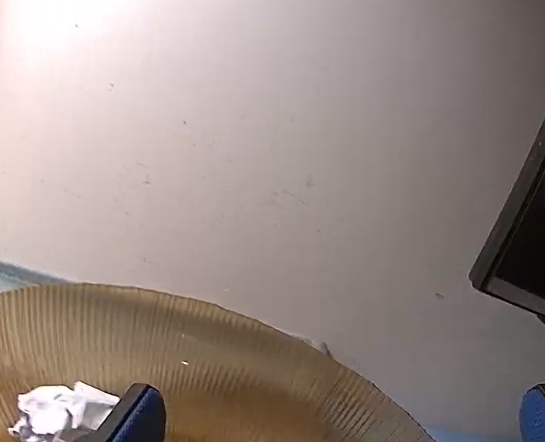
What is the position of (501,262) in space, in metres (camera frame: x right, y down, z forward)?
(0.105, 0.018, 0.186)

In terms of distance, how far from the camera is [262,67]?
0.266 metres

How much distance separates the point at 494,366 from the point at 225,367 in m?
0.234

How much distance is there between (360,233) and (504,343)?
16.0cm

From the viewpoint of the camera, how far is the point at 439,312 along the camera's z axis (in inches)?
12.25

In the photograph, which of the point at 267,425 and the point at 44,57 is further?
the point at 44,57

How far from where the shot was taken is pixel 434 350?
0.320 meters

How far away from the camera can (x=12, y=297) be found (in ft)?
0.660

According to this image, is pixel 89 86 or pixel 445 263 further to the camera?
pixel 445 263

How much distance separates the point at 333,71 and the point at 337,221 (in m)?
0.098

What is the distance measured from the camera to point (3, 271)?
0.300 metres

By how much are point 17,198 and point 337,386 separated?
9.99 inches

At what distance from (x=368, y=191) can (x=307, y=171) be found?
0.042m

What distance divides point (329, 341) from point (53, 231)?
0.217 meters

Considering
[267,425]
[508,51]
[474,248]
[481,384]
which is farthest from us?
[481,384]

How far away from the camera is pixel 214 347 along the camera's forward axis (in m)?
0.229

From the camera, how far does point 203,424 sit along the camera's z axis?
0.220m

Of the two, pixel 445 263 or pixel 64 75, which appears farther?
pixel 445 263

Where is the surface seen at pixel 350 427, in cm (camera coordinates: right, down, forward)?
(4.3, 11.9, 23.6)

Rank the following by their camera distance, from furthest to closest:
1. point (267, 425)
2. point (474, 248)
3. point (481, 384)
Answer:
point (481, 384) → point (474, 248) → point (267, 425)

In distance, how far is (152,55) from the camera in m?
0.263

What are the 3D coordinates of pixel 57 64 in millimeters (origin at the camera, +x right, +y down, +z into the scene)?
(-146, -105, 263)

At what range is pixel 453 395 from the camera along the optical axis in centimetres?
33.3
